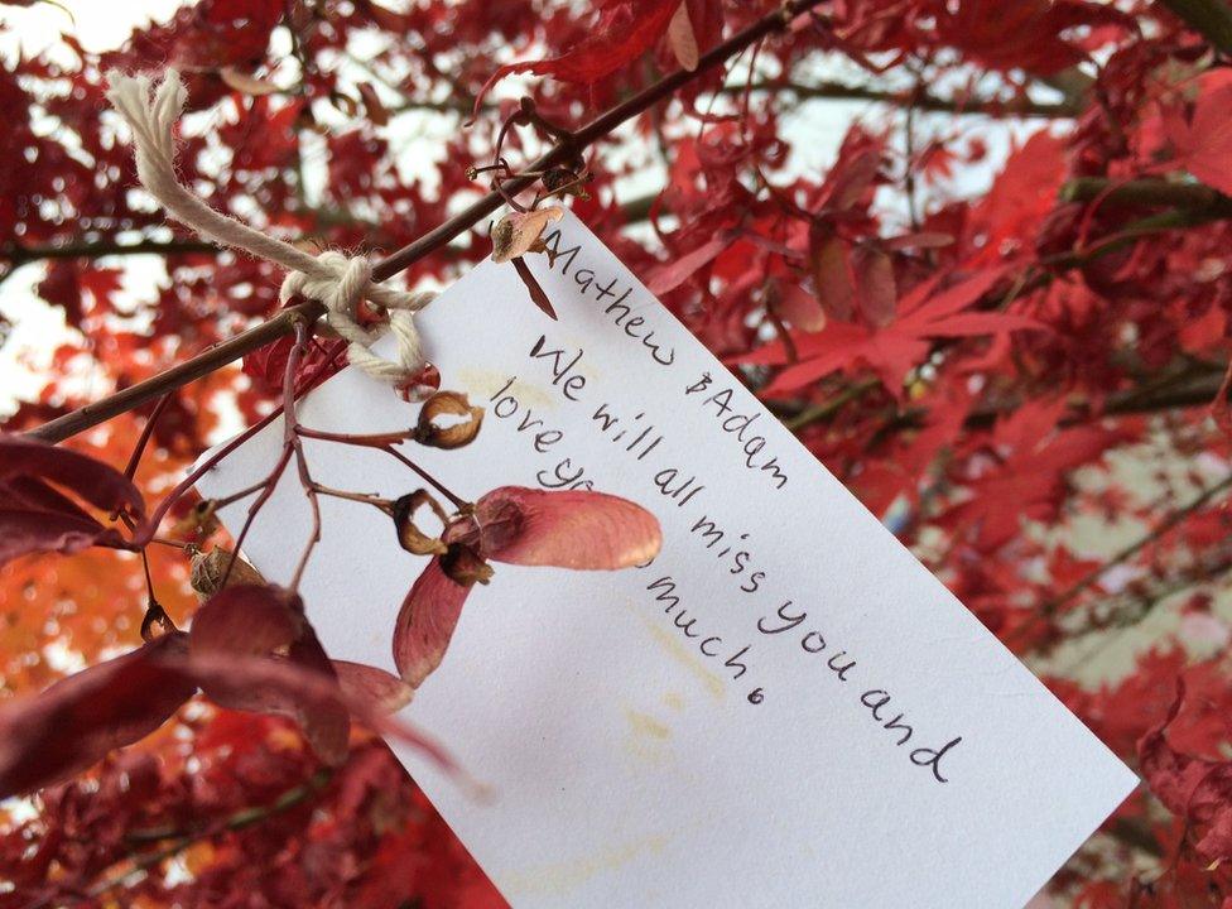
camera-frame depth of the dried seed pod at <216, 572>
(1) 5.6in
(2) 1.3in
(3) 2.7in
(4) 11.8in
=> (1) 5.6in
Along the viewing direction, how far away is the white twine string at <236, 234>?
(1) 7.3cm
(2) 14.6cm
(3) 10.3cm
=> (2) 14.6cm
